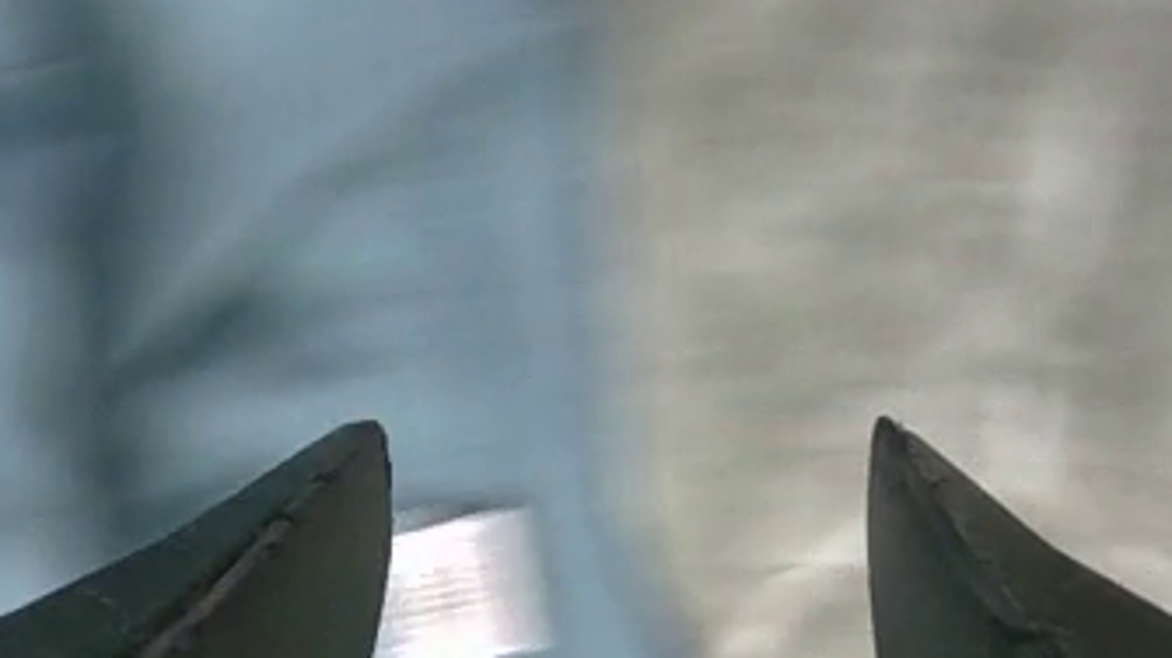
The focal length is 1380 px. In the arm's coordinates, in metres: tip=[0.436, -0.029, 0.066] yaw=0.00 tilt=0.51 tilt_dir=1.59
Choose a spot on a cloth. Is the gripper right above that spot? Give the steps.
Cloth: pixel (57, 110)
Spot straight below the gripper: (642, 284)
Error right in the image ≈ -0.080 m
Error up in the image ≈ 0.026 m
Image right, in the arm's axes = (cos(yaw), sin(yaw)) = (cos(0.00), sin(0.00)) = (1.000, 0.000)
Image up, in the arm's axes = (-sin(yaw), cos(yaw)) = (0.000, 1.000)
Move = error right × image right + error up × image up = -0.080 × (1.000, 0.000) + 0.026 × (0.000, 1.000) = (-0.080, 0.026) m
New position = tip + move = (0.436, -0.029) + (-0.080, 0.026) = (0.356, -0.003) m
Distance to move = √((-0.080)² + 0.026²) = 0.084 m
Lined up (within 0.02 m)? 0.084 ≥ 0.02, so no
